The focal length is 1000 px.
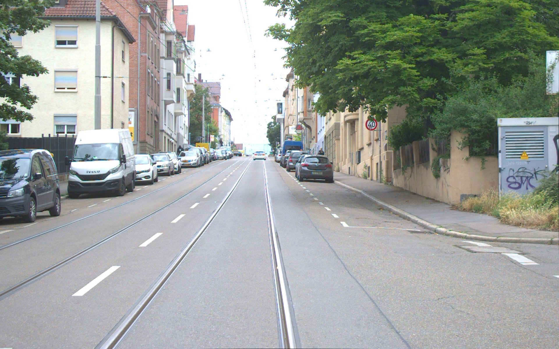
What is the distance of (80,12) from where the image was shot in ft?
207

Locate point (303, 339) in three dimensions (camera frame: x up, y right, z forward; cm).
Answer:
(-144, 22, 857)

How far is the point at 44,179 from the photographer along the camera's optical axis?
968 inches

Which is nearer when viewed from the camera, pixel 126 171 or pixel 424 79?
pixel 424 79

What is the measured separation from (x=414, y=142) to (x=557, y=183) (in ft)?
53.2

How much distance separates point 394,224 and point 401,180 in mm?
17522

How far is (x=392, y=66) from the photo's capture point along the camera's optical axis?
1187 inches

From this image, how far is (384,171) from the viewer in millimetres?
47665

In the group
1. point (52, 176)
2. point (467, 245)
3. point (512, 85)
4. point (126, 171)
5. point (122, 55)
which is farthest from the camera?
point (122, 55)

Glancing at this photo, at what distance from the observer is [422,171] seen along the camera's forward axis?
3562 centimetres

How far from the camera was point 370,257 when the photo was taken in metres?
15.6

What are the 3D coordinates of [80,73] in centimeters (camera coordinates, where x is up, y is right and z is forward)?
(616, -1250, 6327)

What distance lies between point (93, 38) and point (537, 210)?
45416 mm

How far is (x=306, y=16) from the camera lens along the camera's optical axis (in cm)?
3335

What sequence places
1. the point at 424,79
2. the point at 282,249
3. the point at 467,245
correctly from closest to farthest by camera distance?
the point at 282,249 → the point at 467,245 → the point at 424,79

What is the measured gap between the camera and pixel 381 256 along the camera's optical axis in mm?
15686

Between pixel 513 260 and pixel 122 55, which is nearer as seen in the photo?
pixel 513 260

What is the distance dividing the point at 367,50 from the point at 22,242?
1690 cm

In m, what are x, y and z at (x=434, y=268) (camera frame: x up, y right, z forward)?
(-1.37, 2.24, 14.18)

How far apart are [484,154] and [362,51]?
7.62 m

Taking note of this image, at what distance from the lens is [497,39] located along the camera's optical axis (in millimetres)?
30234

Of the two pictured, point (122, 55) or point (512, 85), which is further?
point (122, 55)

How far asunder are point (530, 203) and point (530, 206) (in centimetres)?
18
